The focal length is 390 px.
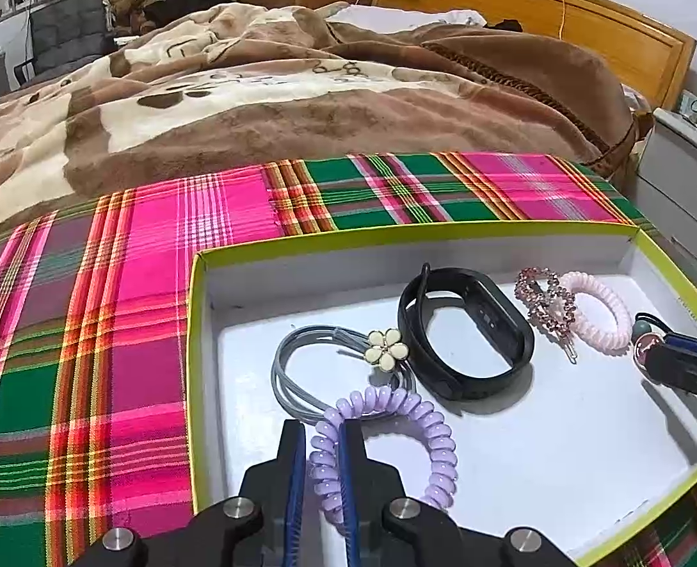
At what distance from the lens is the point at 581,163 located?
0.607 metres

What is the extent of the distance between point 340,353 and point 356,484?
0.278 ft

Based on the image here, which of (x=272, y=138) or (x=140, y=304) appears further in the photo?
(x=272, y=138)

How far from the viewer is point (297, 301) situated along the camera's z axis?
180mm

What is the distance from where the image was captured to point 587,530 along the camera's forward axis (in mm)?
109

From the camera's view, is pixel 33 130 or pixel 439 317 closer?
pixel 439 317

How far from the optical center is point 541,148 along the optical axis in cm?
57.1

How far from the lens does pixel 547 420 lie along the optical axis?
0.145 m

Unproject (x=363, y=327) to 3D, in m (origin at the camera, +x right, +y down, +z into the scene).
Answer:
(0.007, 0.020, 0.175)

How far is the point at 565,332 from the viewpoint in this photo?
0.587ft

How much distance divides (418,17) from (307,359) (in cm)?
149.7

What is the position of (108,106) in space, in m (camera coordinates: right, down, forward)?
(-0.406, -0.323, 0.541)

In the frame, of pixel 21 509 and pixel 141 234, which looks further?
pixel 141 234

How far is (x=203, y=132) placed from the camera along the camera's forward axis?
18.70 inches

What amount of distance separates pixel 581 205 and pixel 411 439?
0.279 meters

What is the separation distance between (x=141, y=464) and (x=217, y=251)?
9.2cm

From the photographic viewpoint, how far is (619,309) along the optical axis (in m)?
0.193

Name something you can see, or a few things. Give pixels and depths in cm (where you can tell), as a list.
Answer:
- purple coil tie [384, 445]
- tray [195, 394]: 11.3 cm
